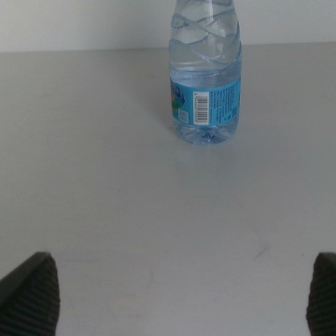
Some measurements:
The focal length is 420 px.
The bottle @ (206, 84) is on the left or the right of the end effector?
Pretty sure it's right.

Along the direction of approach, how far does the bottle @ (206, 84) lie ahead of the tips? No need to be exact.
27 centimetres forward.

